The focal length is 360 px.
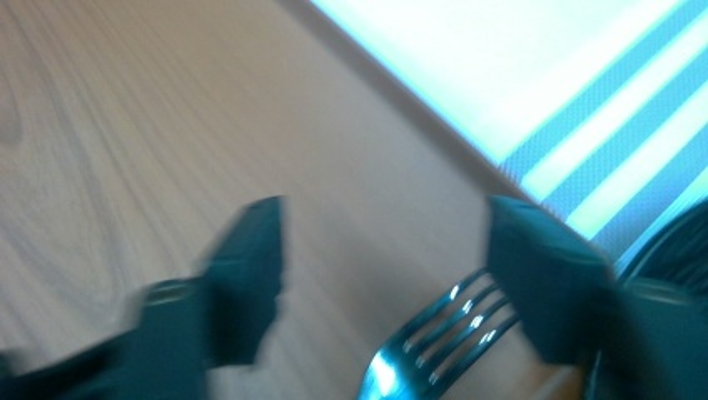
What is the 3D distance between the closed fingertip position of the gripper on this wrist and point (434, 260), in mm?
39

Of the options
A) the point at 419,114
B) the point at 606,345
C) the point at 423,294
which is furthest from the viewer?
the point at 419,114

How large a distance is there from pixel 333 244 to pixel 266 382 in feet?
0.180

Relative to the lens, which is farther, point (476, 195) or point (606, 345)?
point (476, 195)

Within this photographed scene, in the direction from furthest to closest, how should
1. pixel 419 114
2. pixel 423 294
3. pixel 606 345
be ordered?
pixel 419 114
pixel 423 294
pixel 606 345

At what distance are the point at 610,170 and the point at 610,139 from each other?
0.050ft

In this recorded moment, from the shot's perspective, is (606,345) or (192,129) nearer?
(606,345)

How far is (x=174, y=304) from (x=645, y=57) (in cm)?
21.4

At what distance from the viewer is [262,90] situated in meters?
0.173

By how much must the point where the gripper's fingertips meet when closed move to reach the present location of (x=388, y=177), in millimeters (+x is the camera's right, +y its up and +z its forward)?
(6, 16, 40)

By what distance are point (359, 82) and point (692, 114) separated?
0.474 ft

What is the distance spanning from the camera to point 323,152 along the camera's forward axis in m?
0.159

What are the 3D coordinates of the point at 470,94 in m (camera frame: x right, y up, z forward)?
(0.054, 0.049, 0.168)

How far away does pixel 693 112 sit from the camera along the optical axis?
155mm

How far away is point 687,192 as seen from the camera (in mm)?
143

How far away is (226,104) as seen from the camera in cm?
17.1

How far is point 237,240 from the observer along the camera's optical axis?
0.248 feet

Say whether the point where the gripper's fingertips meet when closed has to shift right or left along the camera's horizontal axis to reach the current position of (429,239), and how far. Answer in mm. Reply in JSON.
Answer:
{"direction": "right", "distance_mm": 21}

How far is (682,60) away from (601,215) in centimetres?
9.0

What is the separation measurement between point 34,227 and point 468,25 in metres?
0.220

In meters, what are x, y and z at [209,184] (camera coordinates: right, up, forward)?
(-0.062, 0.007, 0.157)

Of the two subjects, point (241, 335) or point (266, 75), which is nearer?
point (241, 335)

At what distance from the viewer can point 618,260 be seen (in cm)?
13.5

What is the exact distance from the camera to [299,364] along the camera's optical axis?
0.423ft

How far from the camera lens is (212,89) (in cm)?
17.5

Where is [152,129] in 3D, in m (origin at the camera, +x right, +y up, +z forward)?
(-0.094, 0.033, 0.169)

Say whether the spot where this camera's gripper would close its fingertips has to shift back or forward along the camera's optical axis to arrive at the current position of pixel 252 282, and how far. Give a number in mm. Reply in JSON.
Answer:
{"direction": "back", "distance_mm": 41}
